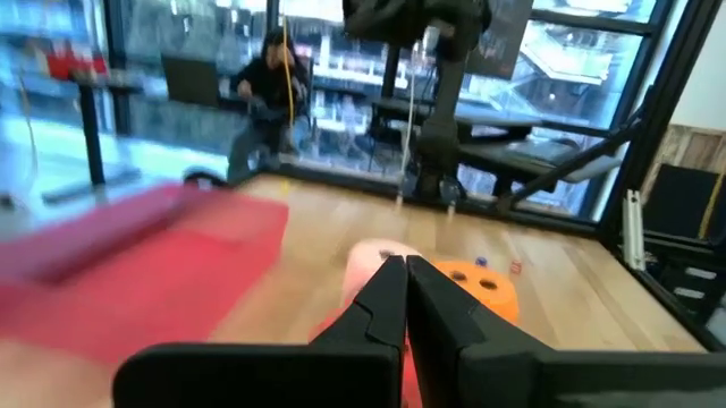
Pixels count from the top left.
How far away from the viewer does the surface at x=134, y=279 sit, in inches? 15.7 inches
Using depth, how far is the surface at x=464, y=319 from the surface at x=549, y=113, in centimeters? 291.2 centimeters
